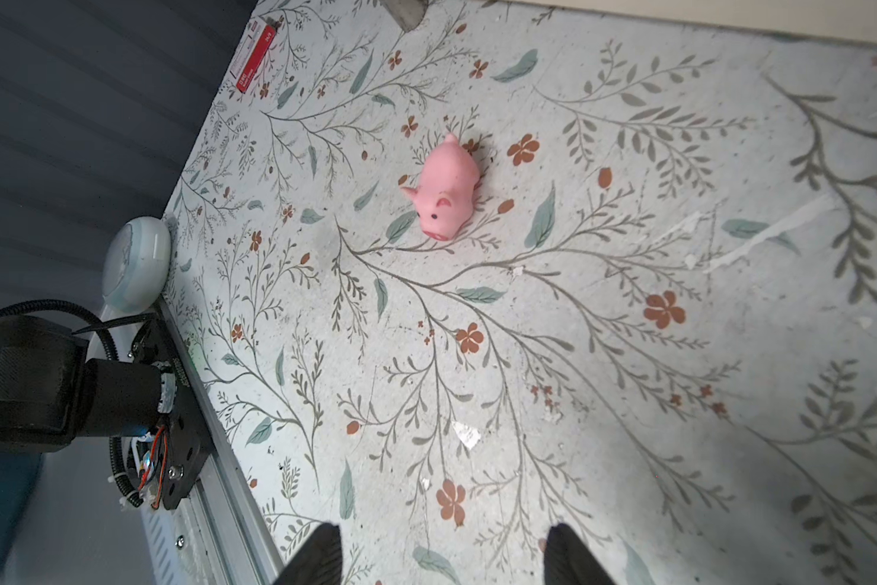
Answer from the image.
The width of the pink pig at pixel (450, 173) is 40 millimetres.
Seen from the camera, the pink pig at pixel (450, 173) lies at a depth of 204 millimetres.
